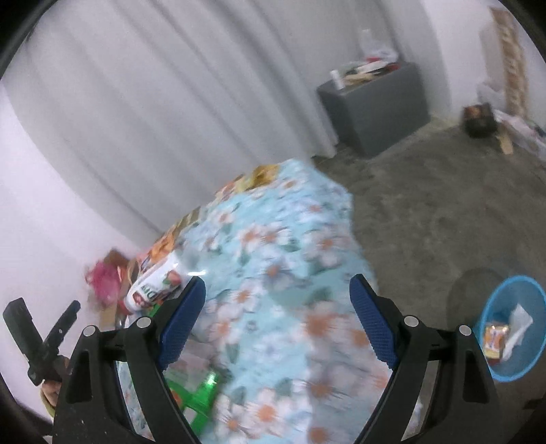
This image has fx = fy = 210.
What's the depth of point (192, 100) in this frame? Give it in inches.
Answer:
33.5
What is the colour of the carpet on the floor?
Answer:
The carpet is grey.
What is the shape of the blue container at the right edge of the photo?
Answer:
Round.
Depth estimate for point (350, 372), please. Give it in inches.
Answer:
5.9
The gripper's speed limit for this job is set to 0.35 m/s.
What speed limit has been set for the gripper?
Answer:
0.35 m/s.
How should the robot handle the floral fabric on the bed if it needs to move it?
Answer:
It should grasp a loose fold gently and lift slowly so that the fabric does not snag or drag other items along.
